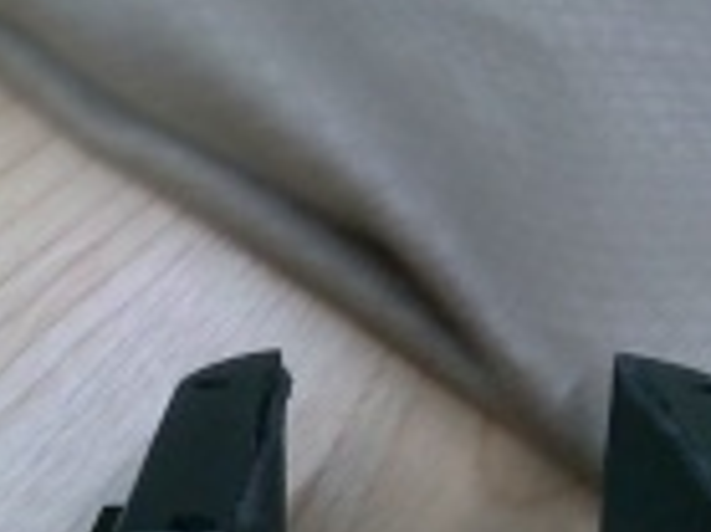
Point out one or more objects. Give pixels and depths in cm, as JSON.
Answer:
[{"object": "cloth", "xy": [534, 2], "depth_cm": 14.4}]

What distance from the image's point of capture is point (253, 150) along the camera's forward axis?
0.426 feet

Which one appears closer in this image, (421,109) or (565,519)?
(565,519)

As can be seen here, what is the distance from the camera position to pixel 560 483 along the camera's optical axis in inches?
4.43

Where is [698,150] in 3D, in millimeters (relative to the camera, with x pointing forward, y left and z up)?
(133, -40, 13)

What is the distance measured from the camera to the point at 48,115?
13.5 centimetres

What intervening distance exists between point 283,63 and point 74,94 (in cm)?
2.6

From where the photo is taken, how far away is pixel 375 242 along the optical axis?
126mm

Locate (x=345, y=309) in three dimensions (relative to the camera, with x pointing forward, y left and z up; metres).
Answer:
(0.122, 0.001, -0.005)

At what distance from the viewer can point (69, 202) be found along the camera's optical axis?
0.423ft

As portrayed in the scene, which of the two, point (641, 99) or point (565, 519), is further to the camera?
point (641, 99)

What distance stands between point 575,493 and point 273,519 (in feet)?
0.129

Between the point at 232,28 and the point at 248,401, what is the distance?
0.210 ft

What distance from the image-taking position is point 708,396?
3.43 inches

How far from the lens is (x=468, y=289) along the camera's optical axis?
0.400 feet

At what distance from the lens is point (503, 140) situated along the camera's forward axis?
0.133 m

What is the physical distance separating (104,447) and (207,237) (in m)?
0.027
